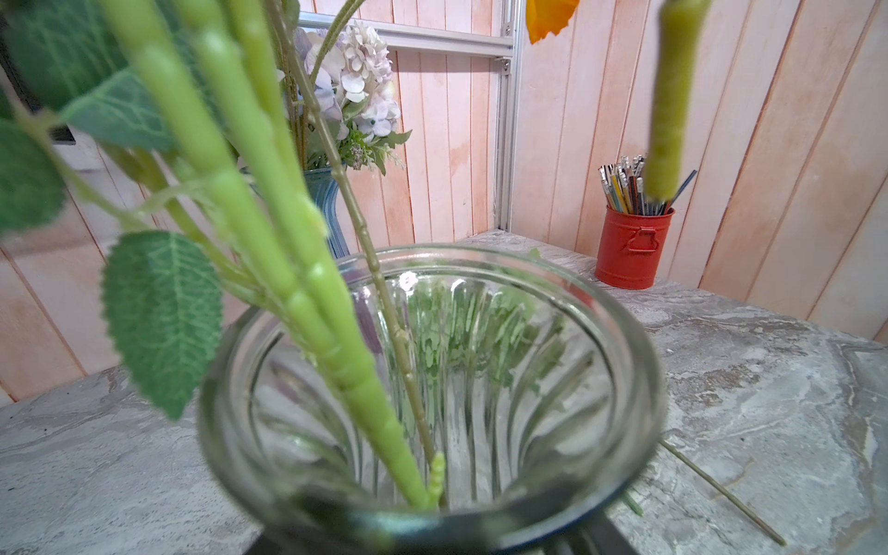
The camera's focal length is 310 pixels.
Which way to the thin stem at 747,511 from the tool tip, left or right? right
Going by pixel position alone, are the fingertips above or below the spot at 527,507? above
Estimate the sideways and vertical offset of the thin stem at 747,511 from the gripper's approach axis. 22.8 cm right and 15.4 cm down
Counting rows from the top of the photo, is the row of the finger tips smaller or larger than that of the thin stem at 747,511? smaller
